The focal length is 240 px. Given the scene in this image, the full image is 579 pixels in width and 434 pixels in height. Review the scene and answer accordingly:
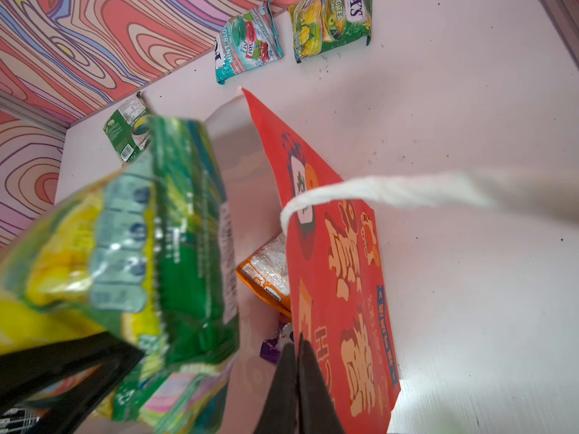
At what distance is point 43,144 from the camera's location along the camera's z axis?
0.754 m

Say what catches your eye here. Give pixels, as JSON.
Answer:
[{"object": "orange pouch", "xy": [266, 277]}, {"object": "green fruit snack pouch", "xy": [129, 263]}]

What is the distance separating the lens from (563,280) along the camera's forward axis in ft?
0.858

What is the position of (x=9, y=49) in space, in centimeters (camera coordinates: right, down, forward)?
(-65.7, -37.1, 58.1)

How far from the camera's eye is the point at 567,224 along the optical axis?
270mm

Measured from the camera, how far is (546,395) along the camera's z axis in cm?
24.7

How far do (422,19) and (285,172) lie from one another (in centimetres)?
45.6

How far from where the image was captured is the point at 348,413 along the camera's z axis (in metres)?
0.118

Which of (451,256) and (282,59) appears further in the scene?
(282,59)

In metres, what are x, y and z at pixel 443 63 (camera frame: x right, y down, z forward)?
(0.233, -0.219, 0.364)

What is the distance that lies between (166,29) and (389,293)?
0.701 meters

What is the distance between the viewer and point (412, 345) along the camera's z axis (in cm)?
30.1

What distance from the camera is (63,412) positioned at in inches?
3.82

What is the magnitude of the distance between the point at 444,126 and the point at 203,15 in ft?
1.816

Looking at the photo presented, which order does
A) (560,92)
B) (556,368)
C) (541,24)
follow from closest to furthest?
(556,368) → (560,92) → (541,24)

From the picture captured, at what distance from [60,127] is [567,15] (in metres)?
1.192

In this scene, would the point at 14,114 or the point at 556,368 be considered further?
the point at 14,114

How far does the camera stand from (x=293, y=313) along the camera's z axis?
8.8cm
